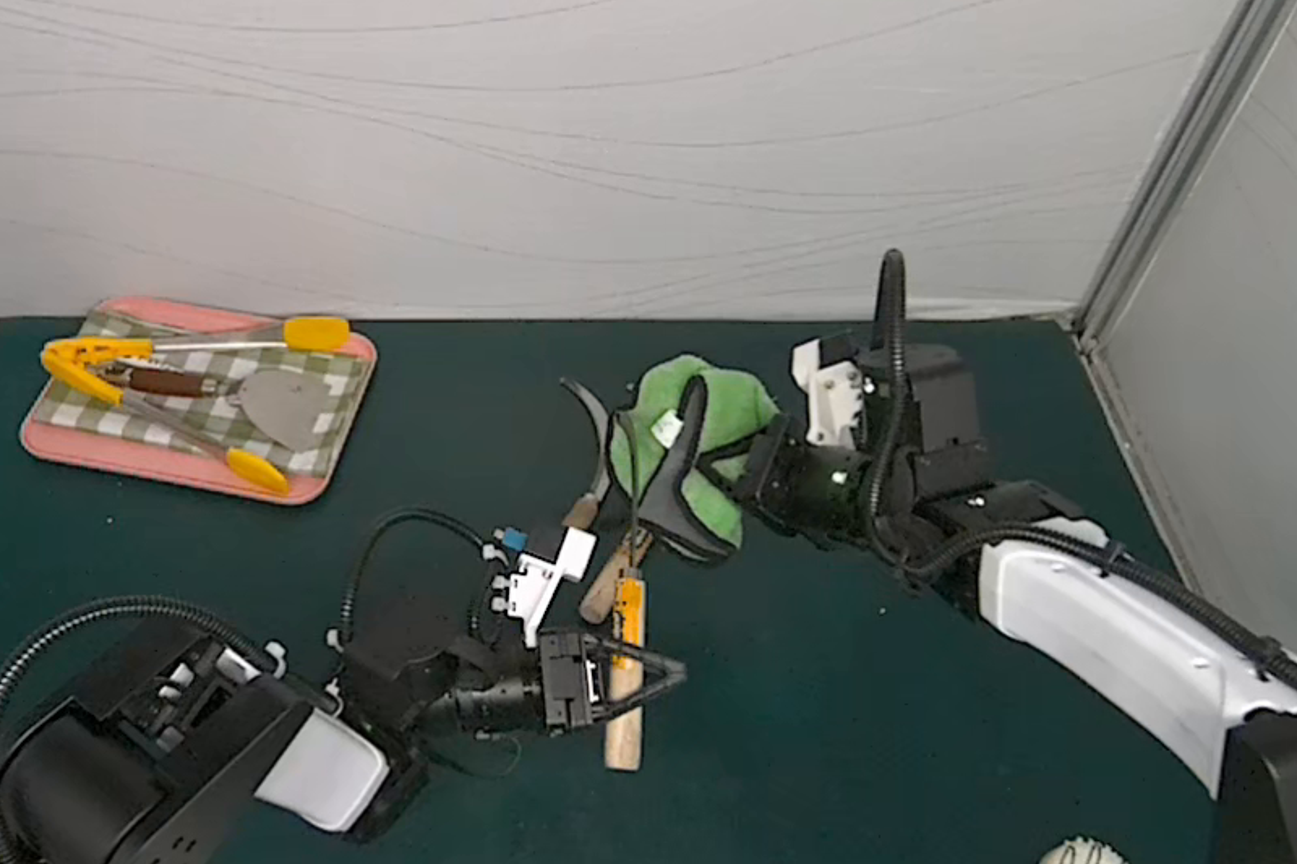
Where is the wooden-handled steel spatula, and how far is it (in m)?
(279, 406), 1.150 m
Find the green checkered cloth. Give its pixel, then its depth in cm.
(205, 391), 115.0 cm
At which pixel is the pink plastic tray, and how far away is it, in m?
(216, 466), 1.107 m
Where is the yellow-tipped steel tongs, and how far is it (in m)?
(81, 360), 1.162 m
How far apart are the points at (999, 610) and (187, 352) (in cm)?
83.0
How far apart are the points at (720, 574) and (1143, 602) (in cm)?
35.9
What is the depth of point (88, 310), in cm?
123.1
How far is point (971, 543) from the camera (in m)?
0.633
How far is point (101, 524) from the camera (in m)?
1.078
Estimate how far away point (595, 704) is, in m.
0.779
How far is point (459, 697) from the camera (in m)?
0.779
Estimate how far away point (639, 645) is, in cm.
81.1
